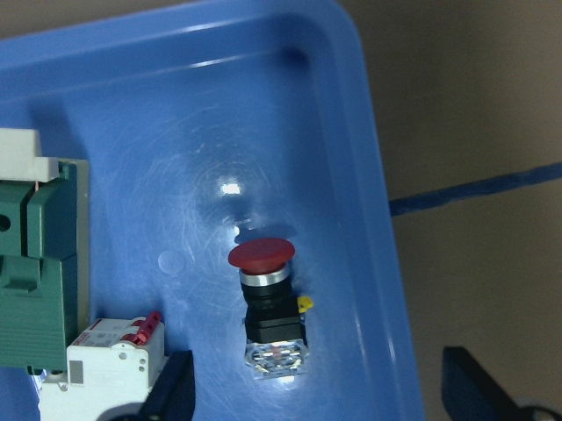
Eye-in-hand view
* **measured depth of the button at 268,303:** 19.7 cm.
* **fingertips to the blue tray at 219,131:** 11.5 cm.
* **the white-and-red block at 105,362 side relative to gripper (left/right):** Left.
* **the white-and-red block at 105,362 forward distance from tips along the approach axis:** 3.2 cm.
